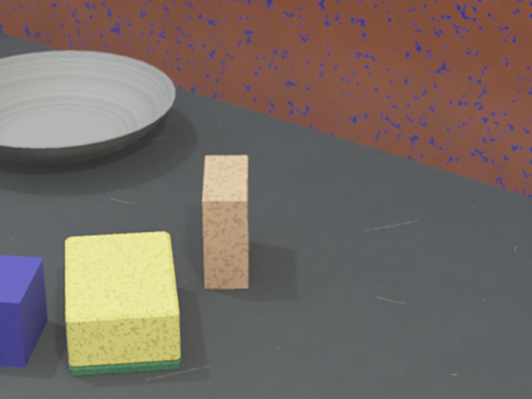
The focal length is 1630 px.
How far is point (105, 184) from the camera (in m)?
1.204
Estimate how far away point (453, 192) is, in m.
1.190
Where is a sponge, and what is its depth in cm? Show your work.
Location: (121, 304)
Opposite edges: (66, 307), (176, 300)
Size in the image = √((176 − 66)² + (307 − 300)²) = 110 px
True size ≈ 6.6 cm
Depth = focal length × true size / size in the image = 1630 × 6.6 / 110 = 97.8 cm
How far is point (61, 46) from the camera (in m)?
1.634
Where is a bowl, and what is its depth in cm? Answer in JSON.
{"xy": [76, 105], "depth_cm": 131.9}
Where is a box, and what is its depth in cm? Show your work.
Location: (225, 222)
Opposite edges: (225, 155), (225, 288)
Size in the image = 288 − 155 = 133 px
True size ≈ 9.1 cm
Depth = focal length × true size / size in the image = 1630 × 9.1 / 133 = 111.5 cm
